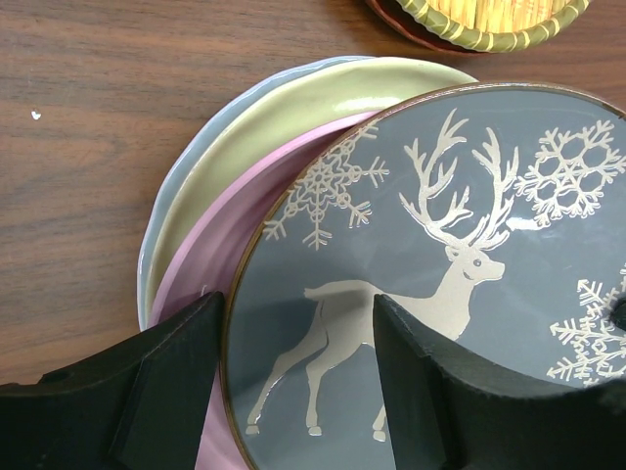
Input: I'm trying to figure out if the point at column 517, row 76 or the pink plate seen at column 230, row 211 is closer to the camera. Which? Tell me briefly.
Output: Closer: the pink plate seen at column 230, row 211
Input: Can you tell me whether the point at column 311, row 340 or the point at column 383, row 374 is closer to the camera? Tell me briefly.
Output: Closer: the point at column 383, row 374
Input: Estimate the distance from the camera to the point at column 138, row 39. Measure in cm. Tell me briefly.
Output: Roughly 16.6 centimetres from the viewpoint.
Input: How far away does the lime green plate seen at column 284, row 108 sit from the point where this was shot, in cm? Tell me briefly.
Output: It's 14.4 centimetres away.
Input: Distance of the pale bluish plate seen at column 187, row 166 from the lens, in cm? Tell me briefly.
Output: Somewhere near 13.9 centimetres.
